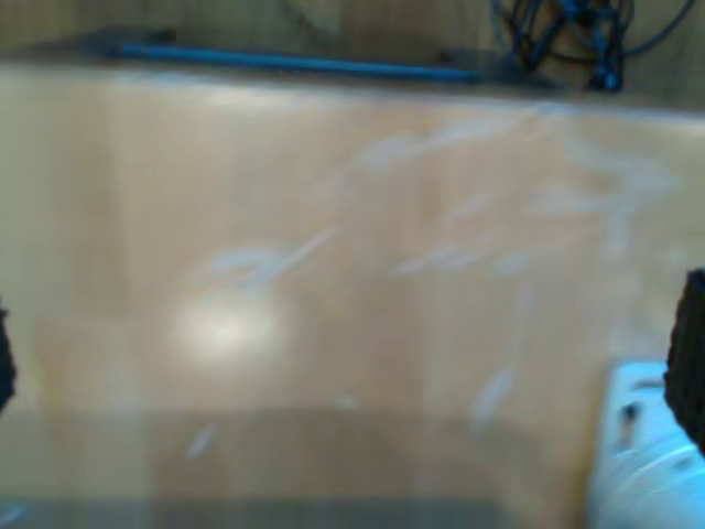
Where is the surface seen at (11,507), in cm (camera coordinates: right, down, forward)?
(-16.2, 11.4, 31.3)

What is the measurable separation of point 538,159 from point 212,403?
0.561 ft

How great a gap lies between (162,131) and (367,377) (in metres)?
0.131

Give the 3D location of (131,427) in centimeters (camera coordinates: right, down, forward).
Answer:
(-10.1, 7.3, 30.0)

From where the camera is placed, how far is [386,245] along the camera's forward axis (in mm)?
264

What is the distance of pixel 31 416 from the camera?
296mm

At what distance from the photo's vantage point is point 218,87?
23.9cm

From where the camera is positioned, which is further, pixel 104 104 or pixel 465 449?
pixel 465 449

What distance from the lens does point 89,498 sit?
12.35 inches

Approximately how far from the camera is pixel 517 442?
1.019 ft

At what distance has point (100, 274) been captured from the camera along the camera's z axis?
26.6 cm

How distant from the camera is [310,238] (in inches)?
10.28

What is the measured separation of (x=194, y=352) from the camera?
283 millimetres

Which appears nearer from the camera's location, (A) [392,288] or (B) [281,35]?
(A) [392,288]

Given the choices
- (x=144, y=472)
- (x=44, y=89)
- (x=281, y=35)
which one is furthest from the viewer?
(x=281, y=35)

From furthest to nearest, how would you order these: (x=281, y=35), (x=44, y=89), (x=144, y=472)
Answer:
(x=281, y=35) > (x=144, y=472) > (x=44, y=89)

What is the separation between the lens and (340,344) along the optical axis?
0.283 meters

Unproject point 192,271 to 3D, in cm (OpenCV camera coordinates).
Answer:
(-6.7, 0.4, 26.6)

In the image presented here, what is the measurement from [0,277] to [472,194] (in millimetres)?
187

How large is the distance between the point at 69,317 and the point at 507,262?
179mm

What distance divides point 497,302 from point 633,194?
6.7 centimetres

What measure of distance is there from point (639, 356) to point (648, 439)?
1.73 inches
